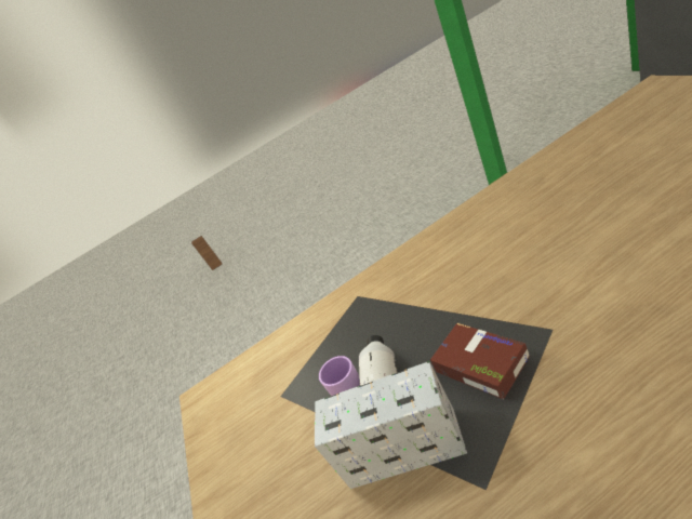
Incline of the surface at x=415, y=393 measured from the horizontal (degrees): 0
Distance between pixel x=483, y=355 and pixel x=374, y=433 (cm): 22
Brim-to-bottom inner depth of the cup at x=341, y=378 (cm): 6
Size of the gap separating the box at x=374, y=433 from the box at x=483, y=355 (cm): 5
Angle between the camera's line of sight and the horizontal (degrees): 31
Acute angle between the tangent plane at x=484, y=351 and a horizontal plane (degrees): 0
